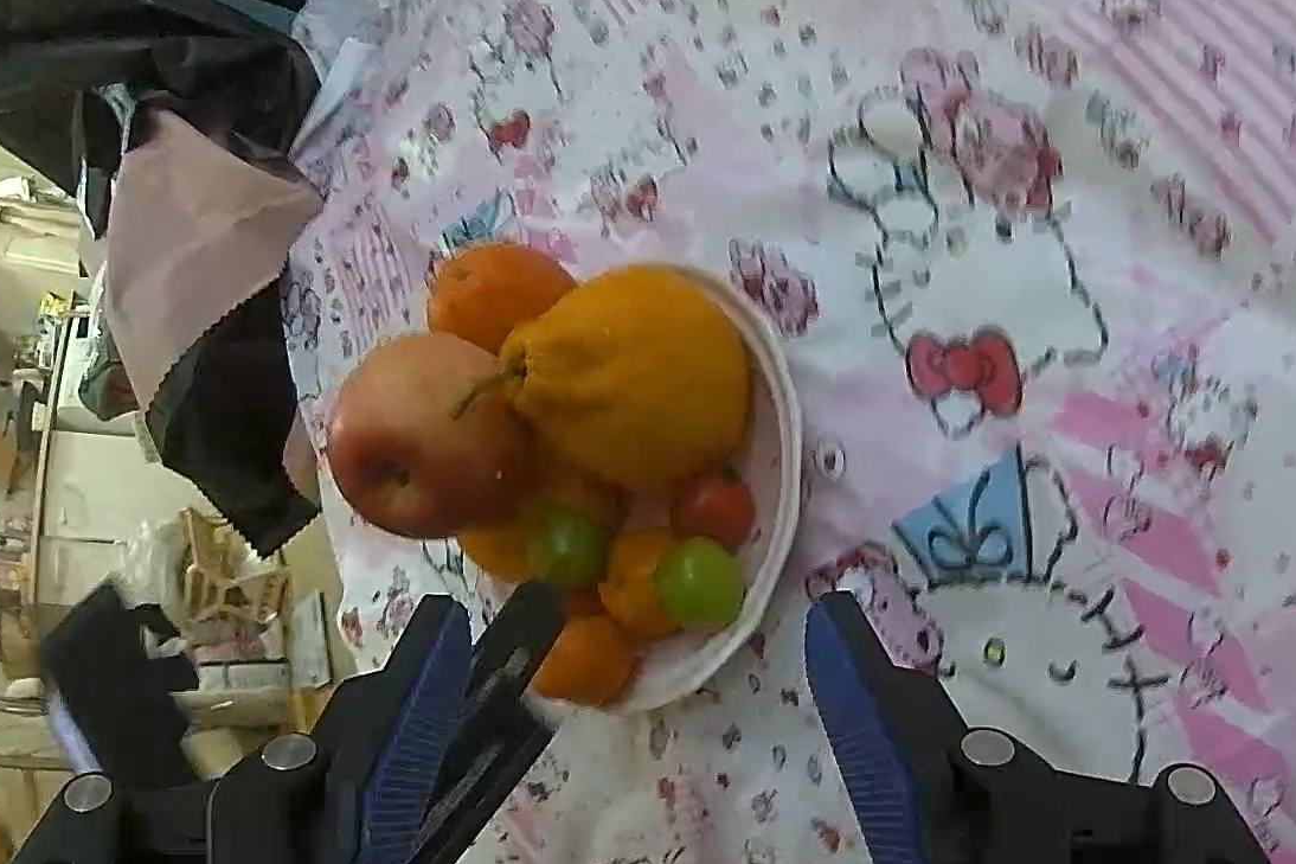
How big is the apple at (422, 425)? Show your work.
Physical size: about 7.5 cm
Endpoints: (396, 337), (455, 533)
Size in pixels = sqrt((455 - 396)^2 + (533 - 337)^2) = 205 px
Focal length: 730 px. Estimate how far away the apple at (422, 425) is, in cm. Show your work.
Distance = focal length * physical size / size in pixels = 730 * 7.5 / 205 = 26.7 cm
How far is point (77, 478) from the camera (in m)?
2.10
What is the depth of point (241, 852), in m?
0.06
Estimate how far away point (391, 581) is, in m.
0.48
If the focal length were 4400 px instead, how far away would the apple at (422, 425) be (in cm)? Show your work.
Distance = focal length * physical size / size in pixels = 4400 * 7.5 / 205 = 161.0 cm
